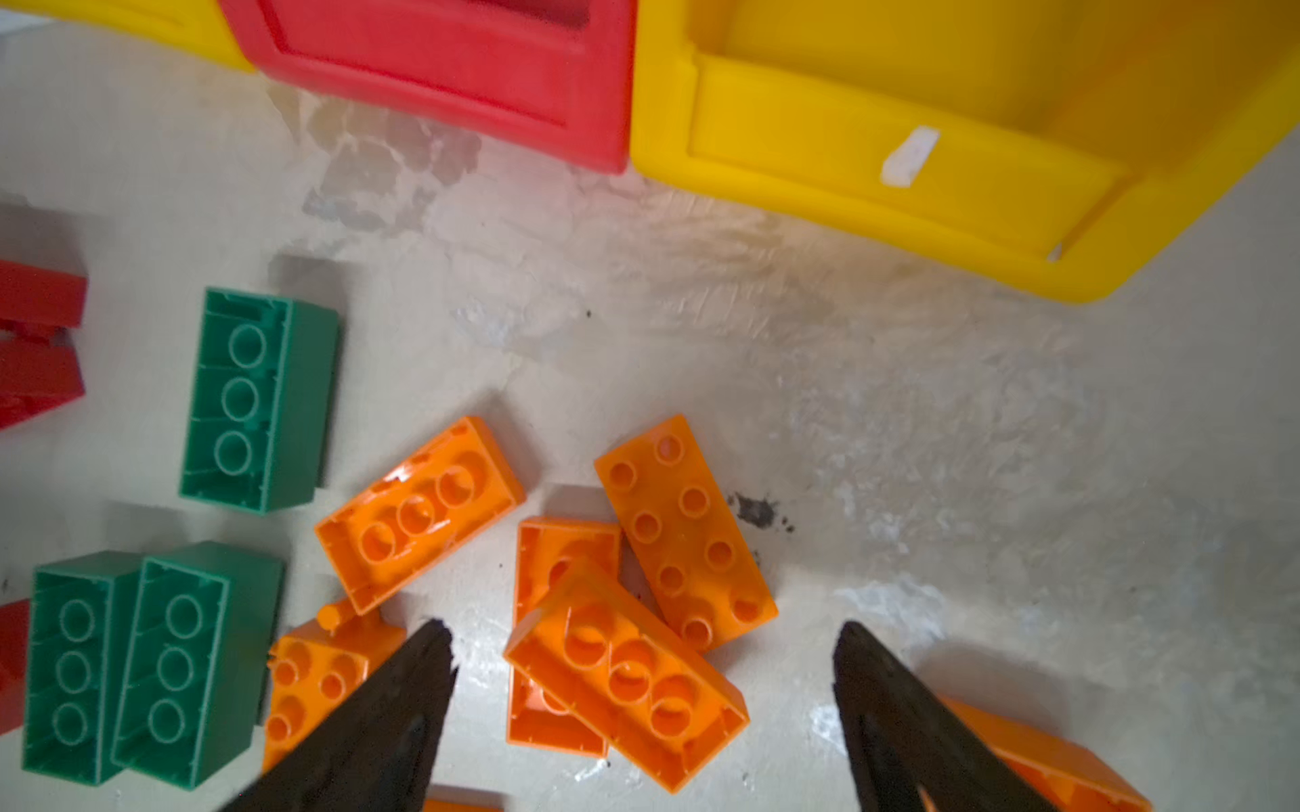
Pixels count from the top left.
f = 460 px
**I need the width of the orange brick at pixel <670, 503>.
A: 55mm B: 31mm**
B: 31mm

**Find the depth of the green brick at pixel <268, 340>.
A: 145mm B: 68mm C: 32mm**
A: 145mm

**For this image, determine the depth of the red bin.
A: 116mm B: 171mm C: 250mm**
A: 116mm

